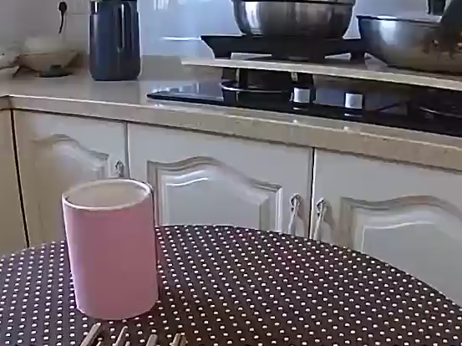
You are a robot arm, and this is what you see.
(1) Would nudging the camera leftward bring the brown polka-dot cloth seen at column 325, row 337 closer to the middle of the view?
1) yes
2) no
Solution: 2) no
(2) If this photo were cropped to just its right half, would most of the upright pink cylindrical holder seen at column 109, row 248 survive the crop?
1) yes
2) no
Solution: 2) no
